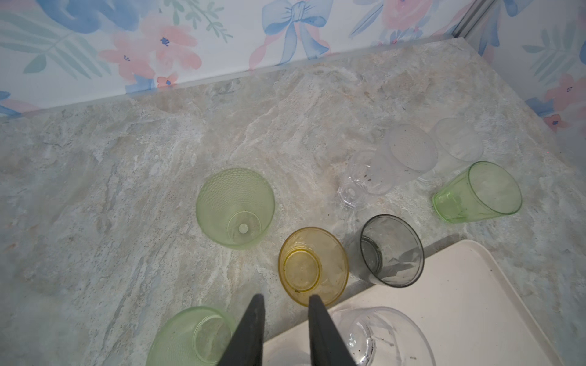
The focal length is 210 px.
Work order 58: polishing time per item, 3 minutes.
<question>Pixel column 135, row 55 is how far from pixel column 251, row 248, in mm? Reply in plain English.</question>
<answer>My estimate is 355 millimetres.</answer>
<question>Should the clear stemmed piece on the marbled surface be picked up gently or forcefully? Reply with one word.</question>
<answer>Gently</answer>
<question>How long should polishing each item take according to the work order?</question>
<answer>3 minutes</answer>
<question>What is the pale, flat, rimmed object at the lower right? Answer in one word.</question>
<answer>Tray</answer>
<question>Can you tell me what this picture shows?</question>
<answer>Several clear and tinted drinking vessels sit on a marbled surface beside a pale tray, with dark gripper fingers at the bottom edge and a floral pattern behind.</answer>
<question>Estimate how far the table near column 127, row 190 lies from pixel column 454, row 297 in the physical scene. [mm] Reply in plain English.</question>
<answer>489 millimetres</answer>
